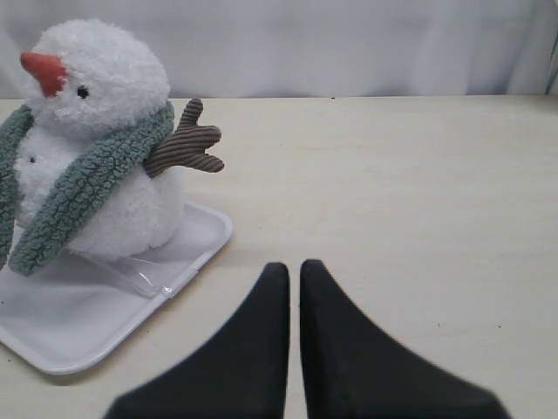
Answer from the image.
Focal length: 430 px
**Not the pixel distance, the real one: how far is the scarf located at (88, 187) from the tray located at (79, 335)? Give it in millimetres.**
113

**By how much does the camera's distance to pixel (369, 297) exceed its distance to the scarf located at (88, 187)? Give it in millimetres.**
57

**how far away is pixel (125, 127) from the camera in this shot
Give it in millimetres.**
328

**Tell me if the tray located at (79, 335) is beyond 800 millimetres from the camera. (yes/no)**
No

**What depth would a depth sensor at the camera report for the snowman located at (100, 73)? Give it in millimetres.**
315

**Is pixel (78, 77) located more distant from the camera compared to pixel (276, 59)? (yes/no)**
No

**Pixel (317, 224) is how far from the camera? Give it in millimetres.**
437

